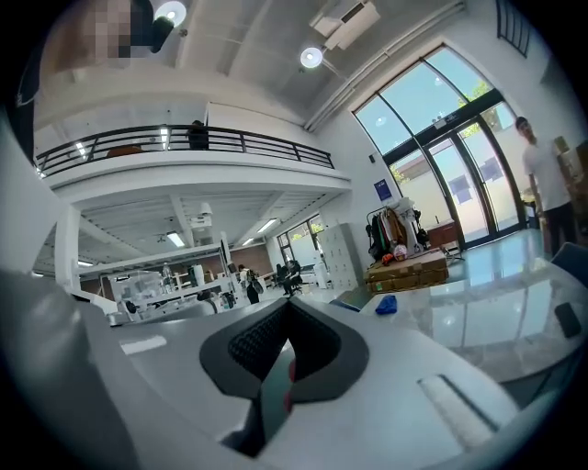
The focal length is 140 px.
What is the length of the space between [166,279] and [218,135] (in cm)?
240.9

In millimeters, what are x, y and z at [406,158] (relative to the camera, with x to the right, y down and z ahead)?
(2648, -1657, 2440)

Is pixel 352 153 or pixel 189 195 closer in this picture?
pixel 189 195

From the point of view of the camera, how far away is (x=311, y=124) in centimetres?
362.5

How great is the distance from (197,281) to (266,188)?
5.395 feet

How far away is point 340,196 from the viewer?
3793 millimetres

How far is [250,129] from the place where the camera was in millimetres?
2604

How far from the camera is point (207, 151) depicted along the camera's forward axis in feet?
5.012

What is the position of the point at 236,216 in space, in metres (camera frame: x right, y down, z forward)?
(-1.444, -0.374, 3.523)

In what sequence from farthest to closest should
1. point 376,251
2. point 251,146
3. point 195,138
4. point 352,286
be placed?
point 352,286 > point 376,251 > point 251,146 > point 195,138

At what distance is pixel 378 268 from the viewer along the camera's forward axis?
216.9cm

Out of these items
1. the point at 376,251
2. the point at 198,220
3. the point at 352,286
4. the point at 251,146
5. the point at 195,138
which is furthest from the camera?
the point at 352,286

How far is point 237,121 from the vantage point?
2481 millimetres

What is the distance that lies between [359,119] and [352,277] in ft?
14.249

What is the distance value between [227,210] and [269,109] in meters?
2.899

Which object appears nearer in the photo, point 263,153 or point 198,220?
point 198,220

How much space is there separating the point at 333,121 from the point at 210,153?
12.203 feet

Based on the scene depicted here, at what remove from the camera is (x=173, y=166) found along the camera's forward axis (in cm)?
131.1

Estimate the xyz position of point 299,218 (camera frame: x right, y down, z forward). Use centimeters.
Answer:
(29.7, -47.3, 528.9)

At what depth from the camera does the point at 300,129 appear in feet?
12.015

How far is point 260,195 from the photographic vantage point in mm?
2886

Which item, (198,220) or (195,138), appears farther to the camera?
(195,138)

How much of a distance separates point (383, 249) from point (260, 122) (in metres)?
4.049
